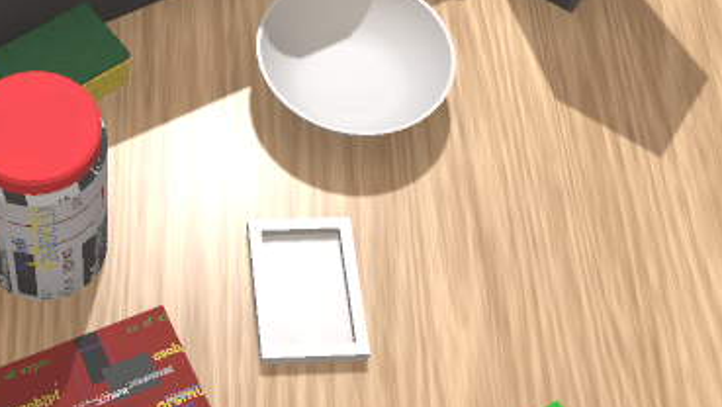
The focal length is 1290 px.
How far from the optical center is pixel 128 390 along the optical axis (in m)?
0.78

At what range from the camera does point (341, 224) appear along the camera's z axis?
34.32 inches

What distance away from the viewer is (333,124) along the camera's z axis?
0.91 m

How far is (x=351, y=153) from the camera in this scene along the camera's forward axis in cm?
91.3

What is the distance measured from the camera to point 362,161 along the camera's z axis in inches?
35.89
